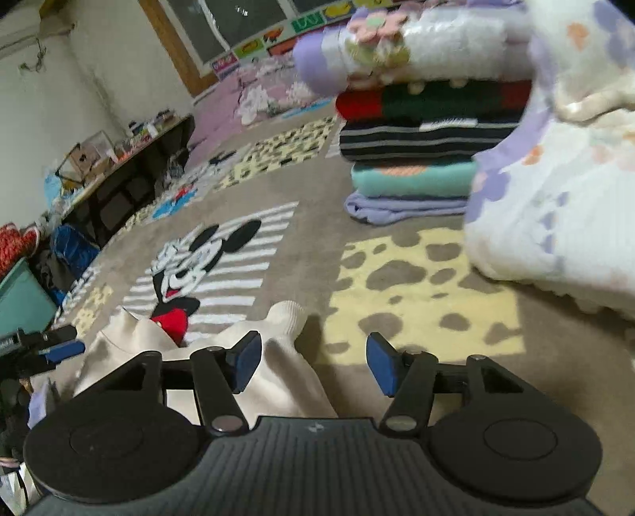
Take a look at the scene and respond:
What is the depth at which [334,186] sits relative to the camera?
377mm

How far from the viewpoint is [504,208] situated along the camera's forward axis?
0.474 ft

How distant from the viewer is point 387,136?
0.226m

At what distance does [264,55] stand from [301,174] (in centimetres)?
125.1

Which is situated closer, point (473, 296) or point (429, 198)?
point (473, 296)

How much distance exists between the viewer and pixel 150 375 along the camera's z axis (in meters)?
0.070

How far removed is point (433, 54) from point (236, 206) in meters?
0.390

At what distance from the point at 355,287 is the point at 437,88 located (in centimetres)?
17.2

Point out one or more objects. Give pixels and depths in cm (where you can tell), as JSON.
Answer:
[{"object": "cluttered low table", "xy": [131, 159]}, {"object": "white floral garment", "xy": [556, 179], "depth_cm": 11.5}]

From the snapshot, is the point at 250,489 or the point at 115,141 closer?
the point at 250,489

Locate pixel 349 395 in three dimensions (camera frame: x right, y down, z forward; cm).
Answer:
(2.2, 7.9, 17.0)

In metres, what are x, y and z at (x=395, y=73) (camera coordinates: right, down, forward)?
(0.058, -0.139, 0.172)

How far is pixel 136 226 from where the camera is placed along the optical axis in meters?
0.754

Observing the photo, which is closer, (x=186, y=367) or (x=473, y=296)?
(x=186, y=367)

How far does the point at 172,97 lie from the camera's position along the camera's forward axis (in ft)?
4.911

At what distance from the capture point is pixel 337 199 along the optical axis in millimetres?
348

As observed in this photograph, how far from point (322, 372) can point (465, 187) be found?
0.188m

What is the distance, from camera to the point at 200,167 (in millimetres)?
911
